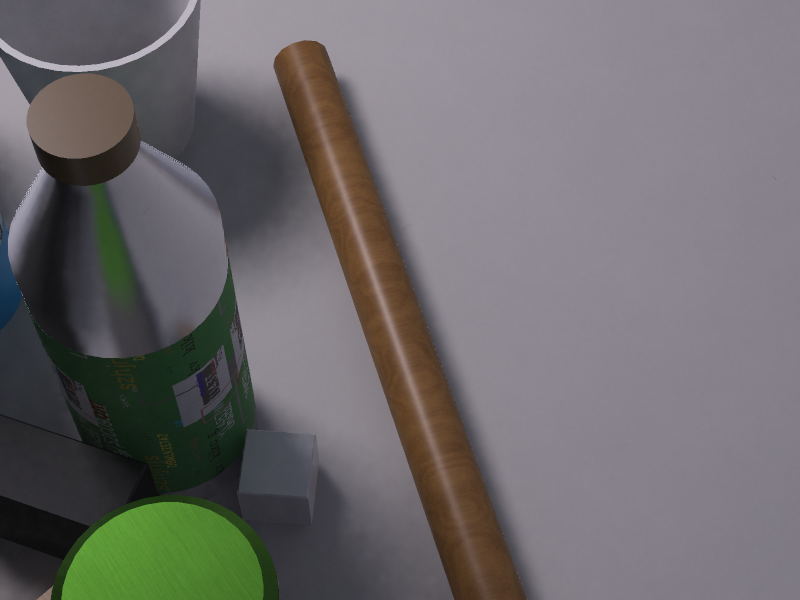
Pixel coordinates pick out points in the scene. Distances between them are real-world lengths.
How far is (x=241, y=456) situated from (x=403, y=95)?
19.2cm

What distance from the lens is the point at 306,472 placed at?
56.7cm

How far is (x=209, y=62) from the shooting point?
0.699 metres

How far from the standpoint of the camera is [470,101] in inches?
27.06

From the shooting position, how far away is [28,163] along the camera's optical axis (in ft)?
2.200

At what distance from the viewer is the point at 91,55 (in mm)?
682

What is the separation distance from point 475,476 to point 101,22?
264 millimetres

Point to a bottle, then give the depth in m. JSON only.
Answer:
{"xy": [132, 290], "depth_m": 0.463}

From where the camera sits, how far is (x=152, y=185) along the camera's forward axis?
45.5 centimetres

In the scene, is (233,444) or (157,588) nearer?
(157,588)

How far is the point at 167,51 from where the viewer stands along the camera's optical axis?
0.596m

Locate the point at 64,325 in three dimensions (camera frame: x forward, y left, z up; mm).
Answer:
(473, 103, -8)

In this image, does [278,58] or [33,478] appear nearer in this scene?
[33,478]

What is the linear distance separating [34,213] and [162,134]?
7.48 inches

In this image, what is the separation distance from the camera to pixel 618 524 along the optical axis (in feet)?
1.916

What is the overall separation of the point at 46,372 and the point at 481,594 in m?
0.200

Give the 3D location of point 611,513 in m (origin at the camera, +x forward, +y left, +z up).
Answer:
(0.586, -0.080, -0.081)

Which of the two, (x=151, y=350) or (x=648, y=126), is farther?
(x=648, y=126)
